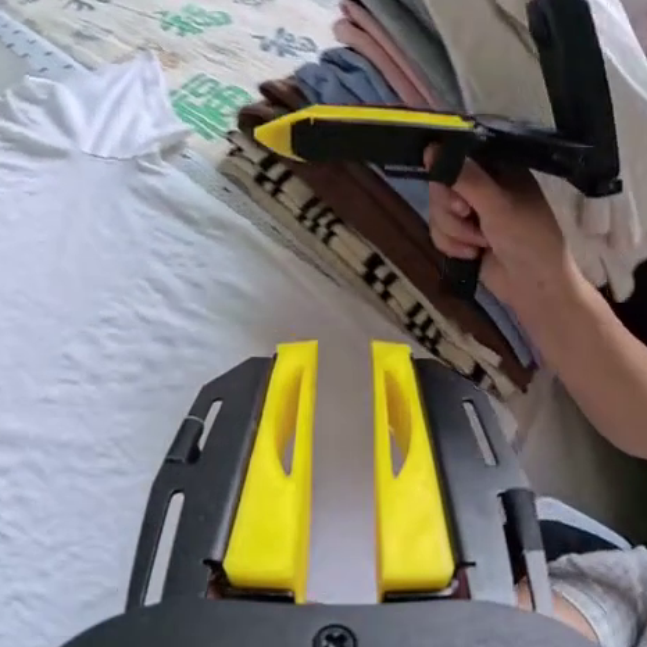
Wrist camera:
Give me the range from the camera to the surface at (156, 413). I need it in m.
0.255 m.
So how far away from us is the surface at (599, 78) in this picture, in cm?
15.0 cm.
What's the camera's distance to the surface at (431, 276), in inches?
13.6 in.
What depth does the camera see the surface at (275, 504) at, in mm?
71 mm.
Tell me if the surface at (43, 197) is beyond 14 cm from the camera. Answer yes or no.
Yes.
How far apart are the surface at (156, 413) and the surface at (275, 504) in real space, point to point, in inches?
8.4 in.
